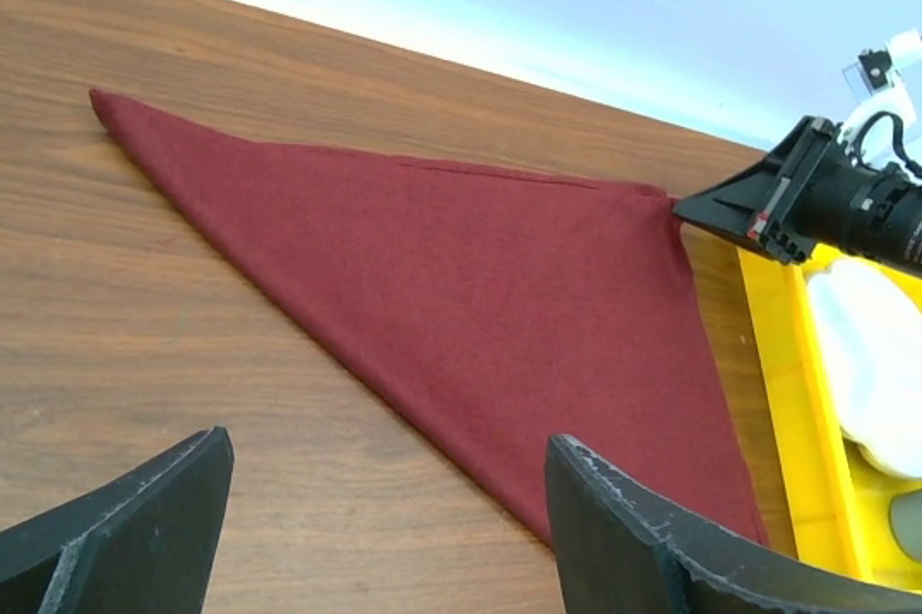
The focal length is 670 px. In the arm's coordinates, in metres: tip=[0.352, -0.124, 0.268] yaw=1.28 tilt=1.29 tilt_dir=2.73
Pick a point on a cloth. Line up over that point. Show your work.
Cloth: pixel (511, 307)
Where the gripper would land: (224, 563)
Error right in the image ≈ 0.187 m
Error up in the image ≈ 0.190 m
Image right, in the arm's axes = (cos(yaw), sin(yaw)) = (cos(1.28), sin(1.28)) = (0.287, 0.958)
Image up, in the arm's axes = (-sin(yaw), cos(yaw)) = (-0.958, 0.287)
Move = error right × image right + error up × image up = 0.187 × (0.287, 0.958) + 0.190 × (-0.958, 0.287) = (-0.128, 0.234) m
Goal = tip + move = (0.352, -0.124) + (-0.128, 0.234) = (0.224, 0.110) m
Distance to move = √((-0.128)² + 0.234²) = 0.267 m
Lined up before moving (within 0.02 m)? 0.267 ≥ 0.02, so no
